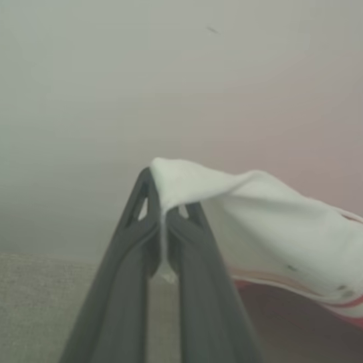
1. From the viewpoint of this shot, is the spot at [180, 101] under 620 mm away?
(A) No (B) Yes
(B)
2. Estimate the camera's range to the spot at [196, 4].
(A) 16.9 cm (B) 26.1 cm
(B)
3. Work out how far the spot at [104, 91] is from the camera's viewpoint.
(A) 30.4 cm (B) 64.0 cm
(A)
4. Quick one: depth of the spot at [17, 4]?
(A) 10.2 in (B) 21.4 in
(A)
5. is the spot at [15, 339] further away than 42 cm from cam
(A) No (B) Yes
(A)
